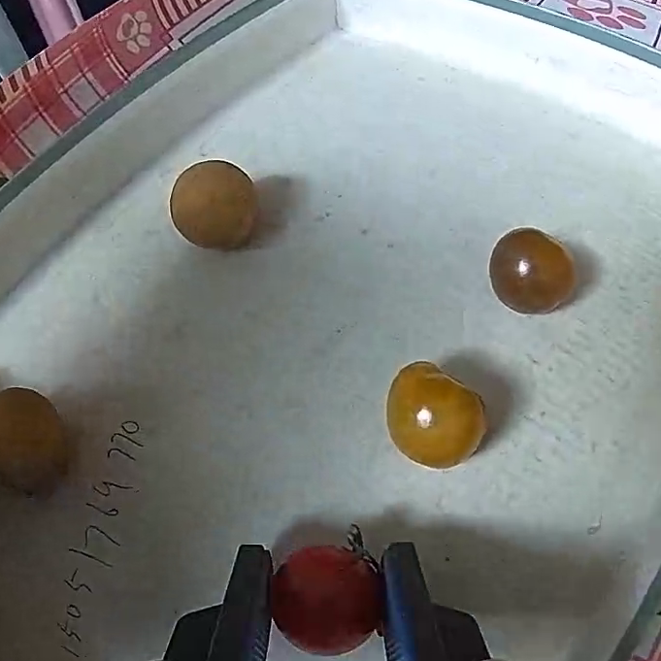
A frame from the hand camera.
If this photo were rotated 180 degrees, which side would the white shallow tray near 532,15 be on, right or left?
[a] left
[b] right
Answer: [a] left
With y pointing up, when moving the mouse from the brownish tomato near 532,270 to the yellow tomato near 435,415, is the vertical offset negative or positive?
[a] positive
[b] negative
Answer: [b] negative
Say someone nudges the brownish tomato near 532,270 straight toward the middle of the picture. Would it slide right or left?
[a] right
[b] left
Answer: [b] left
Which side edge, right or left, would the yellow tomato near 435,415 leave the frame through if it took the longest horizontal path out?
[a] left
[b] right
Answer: [a] left
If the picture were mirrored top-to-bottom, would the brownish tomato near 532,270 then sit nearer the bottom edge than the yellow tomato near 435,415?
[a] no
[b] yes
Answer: [b] yes
